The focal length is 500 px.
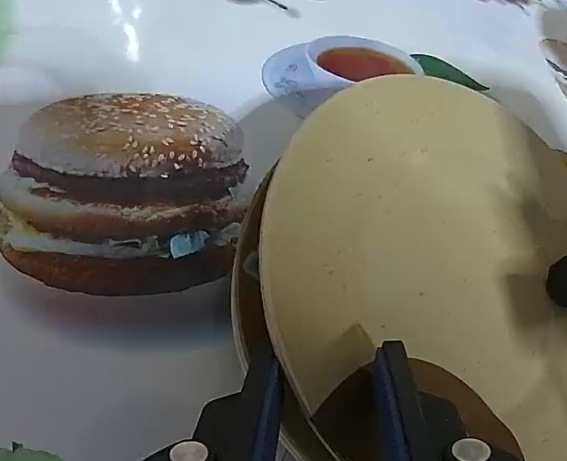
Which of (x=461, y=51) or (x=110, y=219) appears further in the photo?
(x=461, y=51)

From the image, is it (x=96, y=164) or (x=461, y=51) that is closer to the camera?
(x=96, y=164)

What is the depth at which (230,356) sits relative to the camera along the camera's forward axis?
0.512 feet

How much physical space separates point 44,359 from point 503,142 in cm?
17.8

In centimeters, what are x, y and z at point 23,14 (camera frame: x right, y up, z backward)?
(-12.5, 10.0, -19.6)

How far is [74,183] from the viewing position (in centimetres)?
16.9

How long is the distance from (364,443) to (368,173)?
0.254ft

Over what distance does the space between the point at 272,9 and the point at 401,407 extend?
8.18 inches

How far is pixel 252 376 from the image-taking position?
10.8 cm

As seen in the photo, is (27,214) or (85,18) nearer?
(27,214)

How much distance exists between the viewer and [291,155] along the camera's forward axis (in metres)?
0.132

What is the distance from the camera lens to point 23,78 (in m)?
0.181

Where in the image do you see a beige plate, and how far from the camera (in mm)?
[435,248], 153 mm

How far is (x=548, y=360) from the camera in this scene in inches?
6.00

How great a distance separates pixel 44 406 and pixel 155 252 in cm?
6.4

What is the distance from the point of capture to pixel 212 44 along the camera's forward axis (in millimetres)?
214

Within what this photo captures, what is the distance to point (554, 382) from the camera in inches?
5.86

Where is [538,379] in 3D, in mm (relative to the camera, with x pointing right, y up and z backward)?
(86, -51, -148)
